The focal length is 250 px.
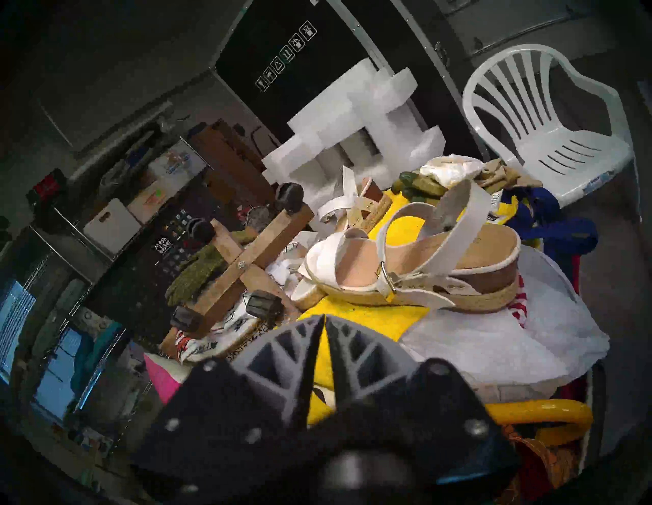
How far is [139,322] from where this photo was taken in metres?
0.601

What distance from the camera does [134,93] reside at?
2074 millimetres

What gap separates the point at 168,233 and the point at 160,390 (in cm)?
51.3

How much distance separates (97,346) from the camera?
4.797ft

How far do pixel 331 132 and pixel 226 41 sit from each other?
2.903ft

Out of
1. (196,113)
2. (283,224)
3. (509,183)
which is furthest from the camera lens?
(196,113)

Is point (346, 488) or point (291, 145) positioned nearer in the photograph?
point (346, 488)

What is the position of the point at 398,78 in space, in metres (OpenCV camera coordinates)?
(0.266, -0.611, 0.817)

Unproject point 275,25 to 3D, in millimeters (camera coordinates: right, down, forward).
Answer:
(-229, -1060, 1005)

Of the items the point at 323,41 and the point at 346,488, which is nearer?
the point at 346,488

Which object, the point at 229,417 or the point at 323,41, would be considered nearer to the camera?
the point at 229,417

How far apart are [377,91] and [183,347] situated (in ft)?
3.073

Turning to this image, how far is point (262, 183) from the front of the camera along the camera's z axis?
9.523ft

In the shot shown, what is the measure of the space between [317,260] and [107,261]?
218.9 centimetres

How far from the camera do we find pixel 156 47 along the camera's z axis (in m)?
2.210

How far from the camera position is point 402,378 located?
7.5 cm

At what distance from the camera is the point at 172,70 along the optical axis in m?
2.365

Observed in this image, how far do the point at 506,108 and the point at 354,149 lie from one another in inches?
27.97

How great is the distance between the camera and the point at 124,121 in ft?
6.571

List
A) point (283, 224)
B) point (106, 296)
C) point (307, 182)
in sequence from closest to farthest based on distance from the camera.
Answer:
point (283, 224) → point (106, 296) → point (307, 182)

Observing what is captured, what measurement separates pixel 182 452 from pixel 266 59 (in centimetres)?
155.3

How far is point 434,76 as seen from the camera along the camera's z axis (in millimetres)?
934

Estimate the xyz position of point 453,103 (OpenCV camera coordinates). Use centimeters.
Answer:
(56.3, -63.6, 98.3)
